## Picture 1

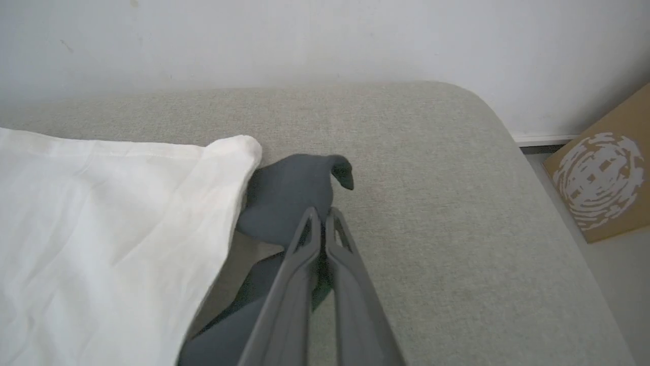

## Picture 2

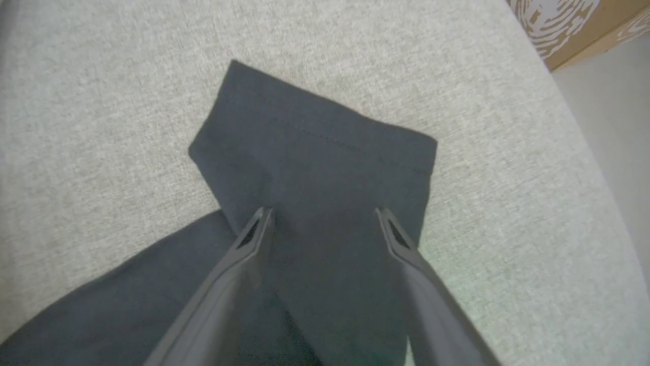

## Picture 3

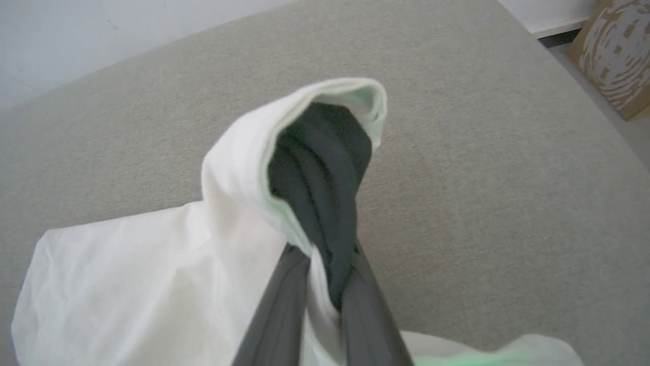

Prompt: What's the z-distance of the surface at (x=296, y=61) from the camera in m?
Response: 0.271 m

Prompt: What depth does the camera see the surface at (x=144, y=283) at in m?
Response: 0.177 m

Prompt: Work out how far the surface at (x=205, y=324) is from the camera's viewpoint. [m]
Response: 0.160 m

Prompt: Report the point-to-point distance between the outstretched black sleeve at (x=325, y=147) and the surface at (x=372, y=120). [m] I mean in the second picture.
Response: 0.027 m

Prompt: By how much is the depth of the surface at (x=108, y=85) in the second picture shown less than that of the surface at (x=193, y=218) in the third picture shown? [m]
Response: 0.080 m

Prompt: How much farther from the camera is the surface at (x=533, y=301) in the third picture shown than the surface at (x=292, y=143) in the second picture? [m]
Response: 0.038 m

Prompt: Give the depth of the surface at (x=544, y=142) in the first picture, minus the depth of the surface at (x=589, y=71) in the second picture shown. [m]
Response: 0.117 m

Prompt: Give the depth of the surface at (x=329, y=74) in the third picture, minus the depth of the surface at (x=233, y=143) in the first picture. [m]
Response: 0.039 m

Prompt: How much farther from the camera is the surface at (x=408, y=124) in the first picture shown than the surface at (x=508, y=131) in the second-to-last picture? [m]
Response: 0.149 m

